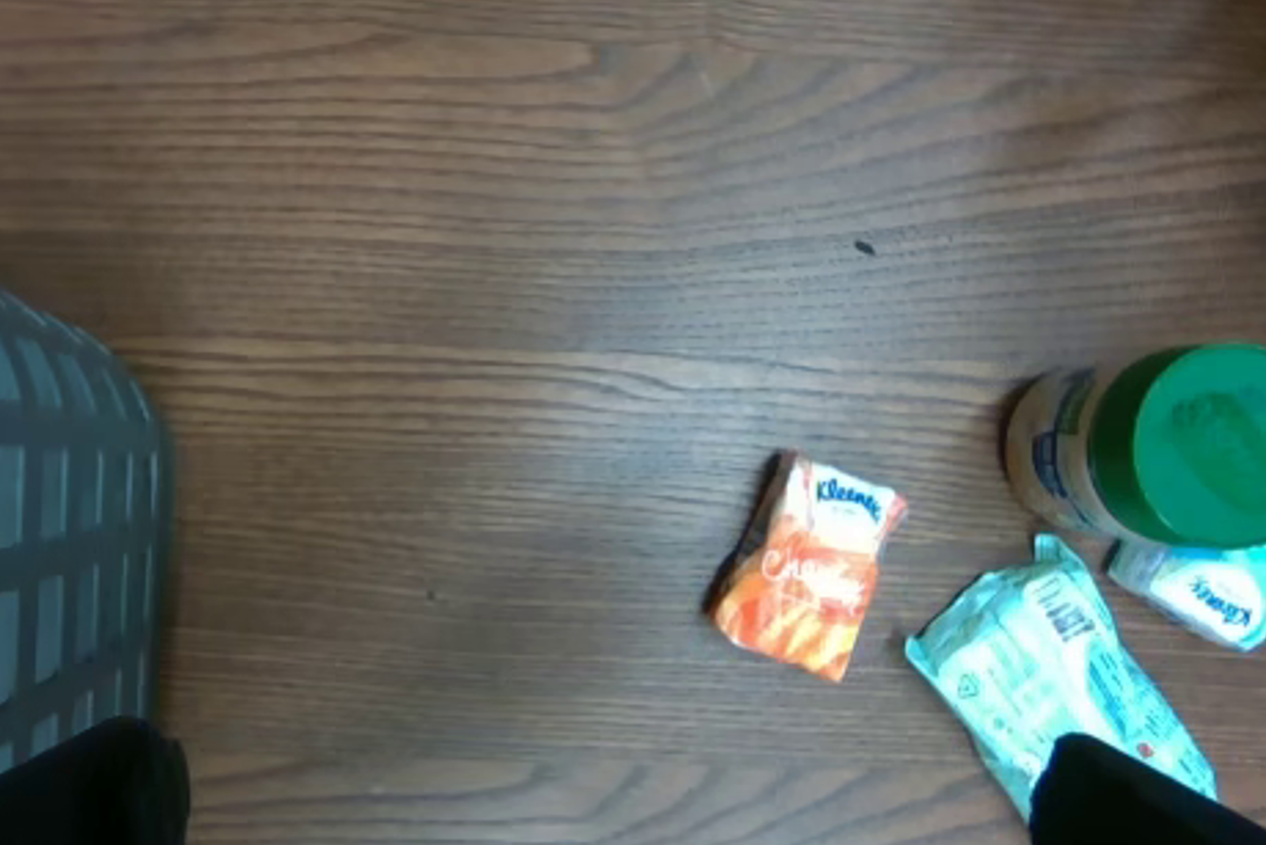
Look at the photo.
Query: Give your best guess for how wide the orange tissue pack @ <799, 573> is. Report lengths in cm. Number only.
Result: 5.1
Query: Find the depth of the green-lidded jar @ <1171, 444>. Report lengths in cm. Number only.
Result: 27.7
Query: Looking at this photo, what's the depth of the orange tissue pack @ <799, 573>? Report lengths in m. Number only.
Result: 0.326
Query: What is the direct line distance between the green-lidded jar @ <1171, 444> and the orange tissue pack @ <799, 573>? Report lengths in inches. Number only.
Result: 4.9
